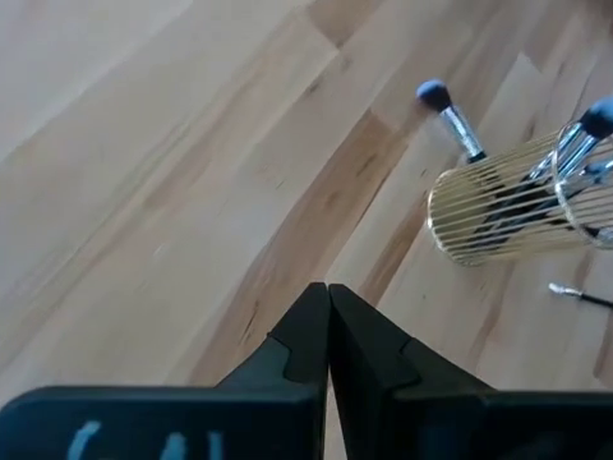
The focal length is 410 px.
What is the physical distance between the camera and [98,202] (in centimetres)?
21.9

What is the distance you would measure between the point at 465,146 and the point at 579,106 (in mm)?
195

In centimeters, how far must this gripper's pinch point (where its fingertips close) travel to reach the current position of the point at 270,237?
15.4

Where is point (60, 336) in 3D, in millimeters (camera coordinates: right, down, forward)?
(-122, 53, 200)

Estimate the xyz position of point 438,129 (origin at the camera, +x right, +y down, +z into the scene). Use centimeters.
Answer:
(10.8, -8.2, 34.2)

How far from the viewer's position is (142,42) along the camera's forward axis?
9.66 inches

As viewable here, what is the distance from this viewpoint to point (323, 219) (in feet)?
0.916

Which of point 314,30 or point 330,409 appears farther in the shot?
point 314,30

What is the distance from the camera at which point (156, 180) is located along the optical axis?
9.24 inches

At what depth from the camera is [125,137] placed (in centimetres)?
23.1

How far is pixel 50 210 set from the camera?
20.8 cm

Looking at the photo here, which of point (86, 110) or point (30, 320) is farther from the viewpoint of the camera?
point (86, 110)

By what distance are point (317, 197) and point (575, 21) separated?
1.342 feet

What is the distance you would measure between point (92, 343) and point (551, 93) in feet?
1.511

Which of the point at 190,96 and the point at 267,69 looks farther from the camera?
the point at 267,69

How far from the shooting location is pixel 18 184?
20.4 cm

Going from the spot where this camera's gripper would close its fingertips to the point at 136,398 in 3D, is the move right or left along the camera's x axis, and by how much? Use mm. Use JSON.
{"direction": "left", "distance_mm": 21}

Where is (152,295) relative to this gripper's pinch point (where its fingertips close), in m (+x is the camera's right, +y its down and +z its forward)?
(-0.091, 0.016, 0.113)

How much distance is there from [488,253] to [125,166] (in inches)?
10.10

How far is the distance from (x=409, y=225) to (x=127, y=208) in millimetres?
195

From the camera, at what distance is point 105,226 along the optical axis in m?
0.218

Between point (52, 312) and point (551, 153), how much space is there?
290 mm

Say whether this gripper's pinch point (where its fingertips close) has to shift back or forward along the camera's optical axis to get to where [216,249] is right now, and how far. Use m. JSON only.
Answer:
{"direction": "forward", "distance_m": 0.134}

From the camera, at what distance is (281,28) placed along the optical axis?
0.291 m

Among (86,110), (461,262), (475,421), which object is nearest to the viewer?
(475,421)

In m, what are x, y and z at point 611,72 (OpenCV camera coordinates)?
(0.352, -0.182, 0.485)

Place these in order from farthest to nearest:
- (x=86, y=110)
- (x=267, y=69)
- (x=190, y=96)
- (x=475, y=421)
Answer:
(x=267, y=69)
(x=190, y=96)
(x=86, y=110)
(x=475, y=421)
